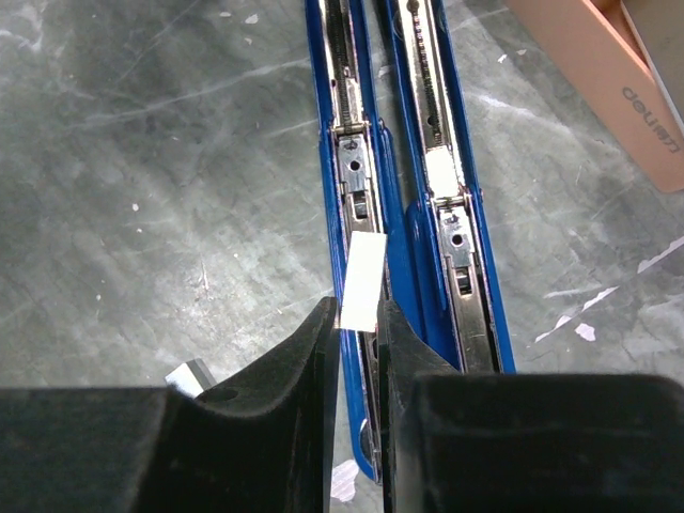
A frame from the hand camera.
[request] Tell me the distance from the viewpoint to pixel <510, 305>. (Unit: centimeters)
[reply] 19.4 cm.
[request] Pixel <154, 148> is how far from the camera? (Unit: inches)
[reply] 8.7 in.
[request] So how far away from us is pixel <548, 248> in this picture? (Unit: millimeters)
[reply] 193 mm.
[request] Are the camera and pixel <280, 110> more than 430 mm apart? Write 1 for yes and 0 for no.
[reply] 0
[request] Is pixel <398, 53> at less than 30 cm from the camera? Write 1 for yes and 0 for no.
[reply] 1
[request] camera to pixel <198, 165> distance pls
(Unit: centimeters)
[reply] 21.8 cm.
